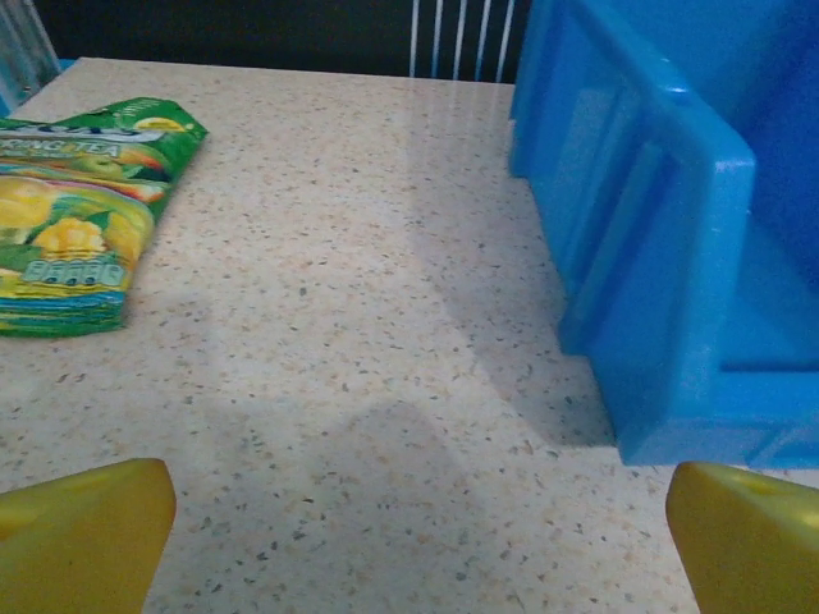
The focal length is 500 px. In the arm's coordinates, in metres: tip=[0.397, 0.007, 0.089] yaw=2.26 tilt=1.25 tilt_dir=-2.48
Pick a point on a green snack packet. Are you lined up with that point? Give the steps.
Green snack packet: at (90, 179)
Spot straight below the gripper: (397, 602)
Offset right in the picture: about -0.155 m
Offset up in the picture: about 0.168 m
Picture right, in the arm's axes = (cos(yaw), sin(yaw)) = (cos(2.26), sin(2.26)) = (-0.636, 0.772)
Picture up, in the arm's axes = (-sin(yaw), cos(yaw)) = (-0.772, -0.636)
Move = offset right * picture right + offset up * picture up = -0.155 * (-0.636, 0.772) + 0.168 * (-0.772, -0.636) = (-0.031, -0.227) m
Target = tip + move = (0.397, 0.007) + (-0.031, -0.227) = (0.366, -0.220) m
Distance to move = sqrt((-0.031)^2 + (-0.227)^2) = 0.229 m
Lined up (within 0.02 m)? 0.229 >= 0.02, so no
